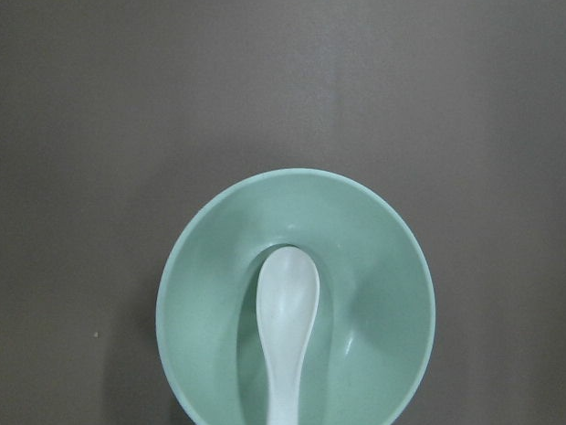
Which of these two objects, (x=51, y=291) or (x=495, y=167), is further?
(x=495, y=167)

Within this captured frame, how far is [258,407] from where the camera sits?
21.9 cm

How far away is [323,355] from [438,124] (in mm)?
177

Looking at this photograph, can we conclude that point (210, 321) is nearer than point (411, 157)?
Yes

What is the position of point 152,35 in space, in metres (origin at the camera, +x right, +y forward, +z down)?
(-0.078, 0.256, -0.106)

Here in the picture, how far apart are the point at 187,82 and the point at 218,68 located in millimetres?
22

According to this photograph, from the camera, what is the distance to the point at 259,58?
0.891 ft

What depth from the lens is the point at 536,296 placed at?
299 millimetres

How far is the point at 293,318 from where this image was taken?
0.243 metres

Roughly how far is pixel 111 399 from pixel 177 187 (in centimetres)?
11.8

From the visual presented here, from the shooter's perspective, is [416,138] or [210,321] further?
[416,138]

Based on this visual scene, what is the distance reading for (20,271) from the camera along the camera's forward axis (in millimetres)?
218

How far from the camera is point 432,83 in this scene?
0.304m

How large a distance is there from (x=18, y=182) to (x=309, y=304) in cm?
17.1

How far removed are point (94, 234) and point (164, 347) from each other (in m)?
0.087

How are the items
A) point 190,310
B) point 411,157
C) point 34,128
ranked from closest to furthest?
point 190,310 → point 34,128 → point 411,157

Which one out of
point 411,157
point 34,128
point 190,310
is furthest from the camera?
point 411,157

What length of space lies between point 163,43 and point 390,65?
0.498ft

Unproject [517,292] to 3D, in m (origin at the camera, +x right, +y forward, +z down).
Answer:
(0.164, 0.296, 0.056)

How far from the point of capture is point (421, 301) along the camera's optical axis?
217 mm

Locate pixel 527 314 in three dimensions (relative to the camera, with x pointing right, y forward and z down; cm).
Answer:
(17.1, 29.5, 7.2)

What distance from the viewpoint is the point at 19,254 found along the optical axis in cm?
21.9

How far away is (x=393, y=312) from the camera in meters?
0.229
